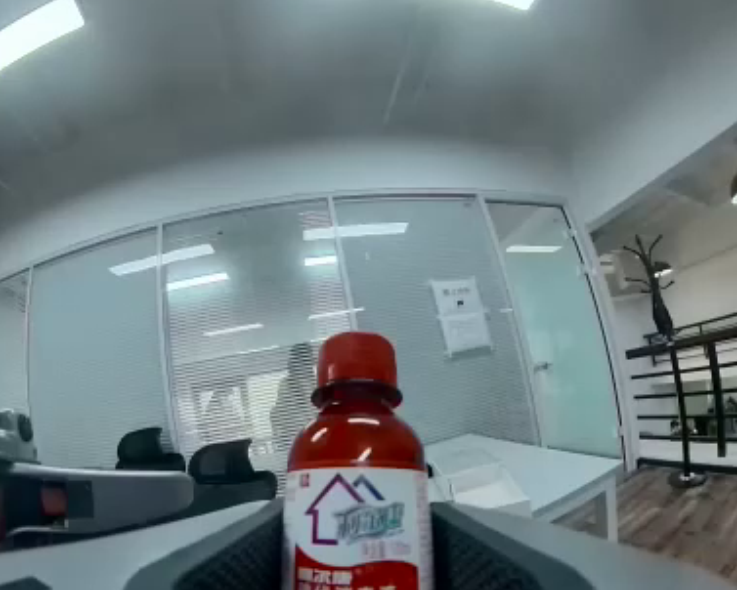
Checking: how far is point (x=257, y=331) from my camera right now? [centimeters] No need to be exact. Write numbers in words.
One hundred fifty-two centimetres
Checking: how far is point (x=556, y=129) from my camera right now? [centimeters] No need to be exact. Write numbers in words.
Two hundred forty-eight centimetres
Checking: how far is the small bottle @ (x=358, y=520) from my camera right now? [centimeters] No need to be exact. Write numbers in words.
Six centimetres
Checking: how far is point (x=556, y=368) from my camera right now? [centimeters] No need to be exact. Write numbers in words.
One hundred eighty-one centimetres
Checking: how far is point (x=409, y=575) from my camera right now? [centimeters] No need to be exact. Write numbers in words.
Six centimetres
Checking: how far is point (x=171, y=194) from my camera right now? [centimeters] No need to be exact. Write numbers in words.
One hundred seventy-two centimetres
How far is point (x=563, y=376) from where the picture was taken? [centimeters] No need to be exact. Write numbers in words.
One hundred eighty centimetres
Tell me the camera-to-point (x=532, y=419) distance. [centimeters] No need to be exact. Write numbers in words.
One hundred sixty-two centimetres
